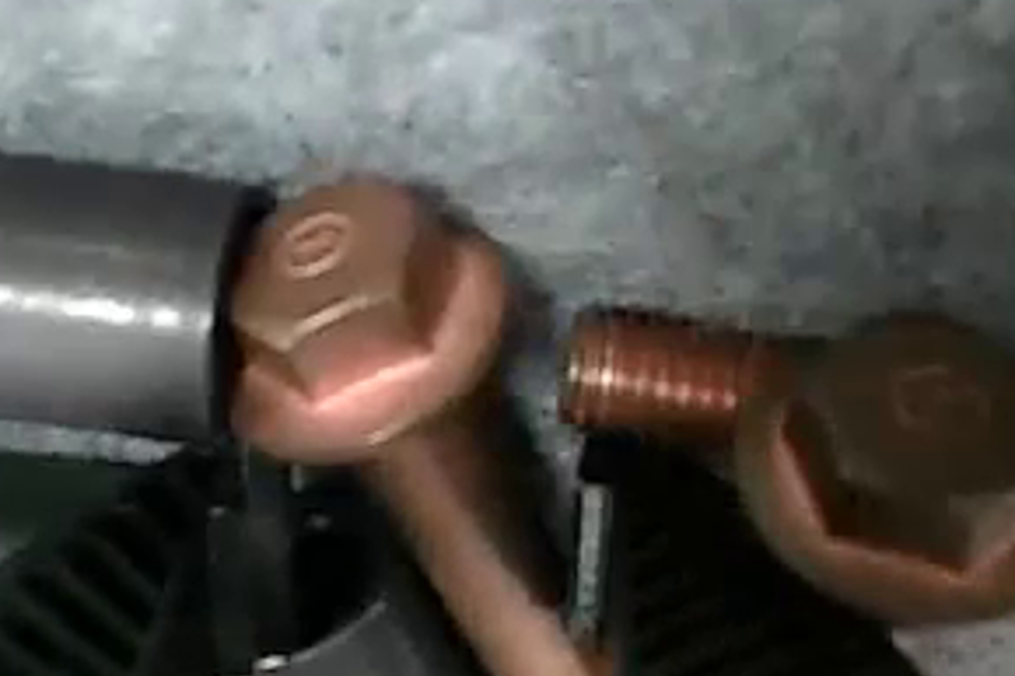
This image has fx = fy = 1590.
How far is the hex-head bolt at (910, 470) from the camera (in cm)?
9.4
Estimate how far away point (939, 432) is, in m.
0.09
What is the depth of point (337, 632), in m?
0.11
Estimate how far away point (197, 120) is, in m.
0.11
